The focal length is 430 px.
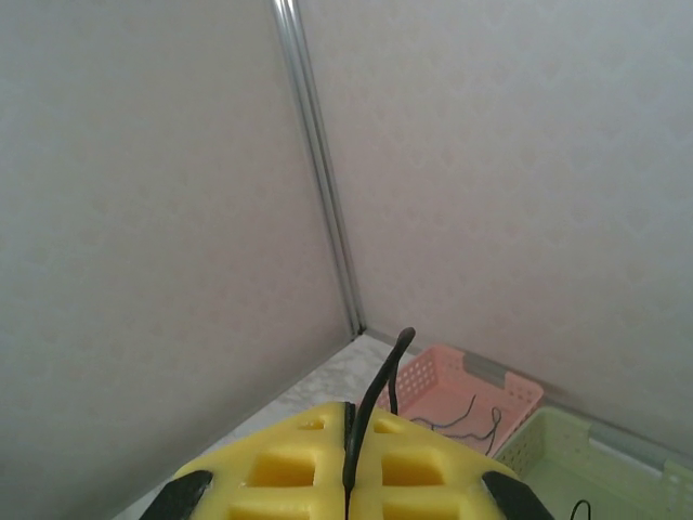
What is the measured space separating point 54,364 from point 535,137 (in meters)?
0.740

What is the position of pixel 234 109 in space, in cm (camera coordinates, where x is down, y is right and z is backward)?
(-26.6, -19.5, -73.9)

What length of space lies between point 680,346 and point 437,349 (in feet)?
1.127

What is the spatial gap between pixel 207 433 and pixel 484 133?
727 millimetres

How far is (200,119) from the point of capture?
0.702 metres

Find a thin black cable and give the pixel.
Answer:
[381,379]

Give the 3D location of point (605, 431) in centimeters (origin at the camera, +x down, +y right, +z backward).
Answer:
(21.2, 32.6, -53.3)

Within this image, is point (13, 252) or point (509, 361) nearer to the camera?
point (13, 252)

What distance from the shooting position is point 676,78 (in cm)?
41.2

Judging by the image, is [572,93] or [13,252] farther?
[13,252]

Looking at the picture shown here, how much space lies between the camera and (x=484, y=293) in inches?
28.19

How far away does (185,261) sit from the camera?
0.731 m

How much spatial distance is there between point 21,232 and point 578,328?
0.784 metres

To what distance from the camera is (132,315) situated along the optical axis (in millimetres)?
687

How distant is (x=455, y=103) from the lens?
59.8cm

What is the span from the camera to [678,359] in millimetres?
531

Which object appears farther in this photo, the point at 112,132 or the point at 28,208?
the point at 112,132

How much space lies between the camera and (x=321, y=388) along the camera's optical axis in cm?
84.2
